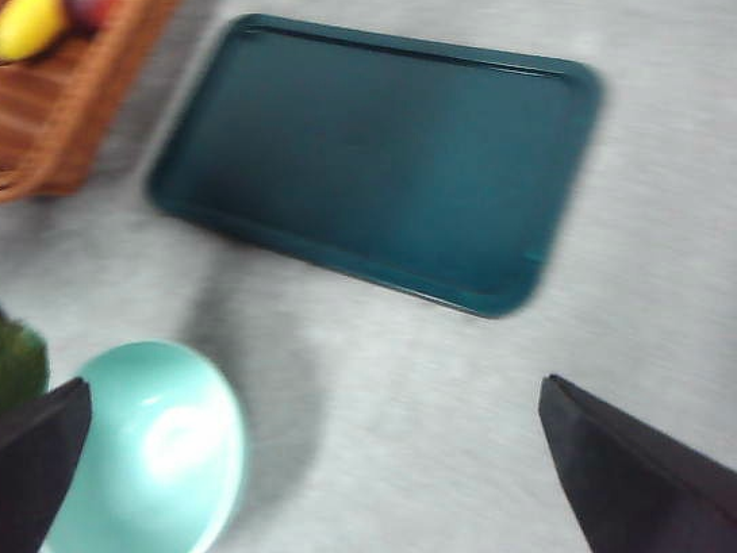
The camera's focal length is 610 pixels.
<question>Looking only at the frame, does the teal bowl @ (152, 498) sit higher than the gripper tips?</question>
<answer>No</answer>
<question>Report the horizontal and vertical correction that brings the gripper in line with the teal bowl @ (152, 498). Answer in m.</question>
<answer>0.094 metres left, then 0.187 metres down</answer>
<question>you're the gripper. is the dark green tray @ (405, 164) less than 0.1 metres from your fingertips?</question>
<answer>No</answer>
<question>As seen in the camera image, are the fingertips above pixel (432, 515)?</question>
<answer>Yes</answer>
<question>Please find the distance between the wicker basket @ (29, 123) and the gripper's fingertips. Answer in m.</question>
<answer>0.441 metres</answer>
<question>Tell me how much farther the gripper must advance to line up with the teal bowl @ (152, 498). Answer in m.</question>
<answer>0.171 metres</answer>
